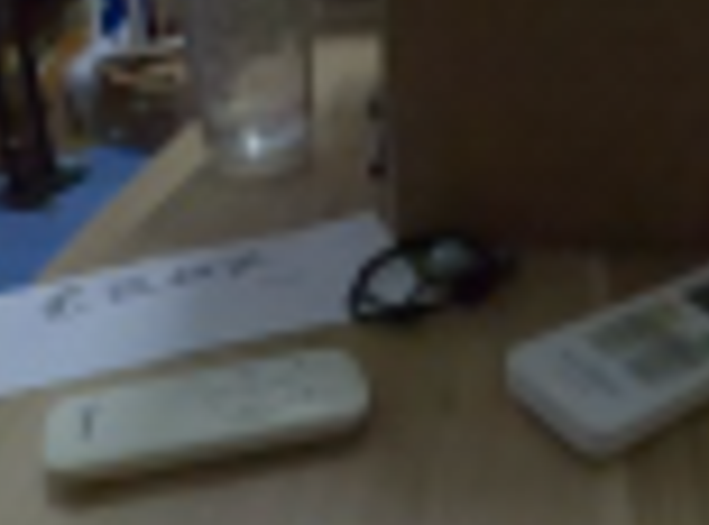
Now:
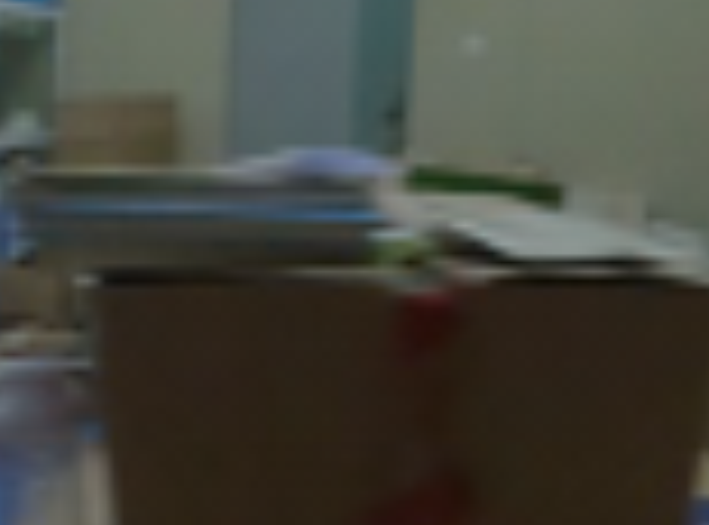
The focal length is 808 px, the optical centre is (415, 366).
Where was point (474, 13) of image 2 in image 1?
out of view
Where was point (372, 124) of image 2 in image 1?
out of view
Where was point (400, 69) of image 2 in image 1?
out of view
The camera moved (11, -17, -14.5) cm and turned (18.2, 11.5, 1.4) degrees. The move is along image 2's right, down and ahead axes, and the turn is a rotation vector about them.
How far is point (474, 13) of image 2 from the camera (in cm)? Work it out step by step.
In image 1: out of view, so can't triangulate
Depth by eye: about 343.5 cm
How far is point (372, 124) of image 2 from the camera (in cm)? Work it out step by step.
In image 1: out of view, so can't triangulate
Depth by eye: about 357.1 cm
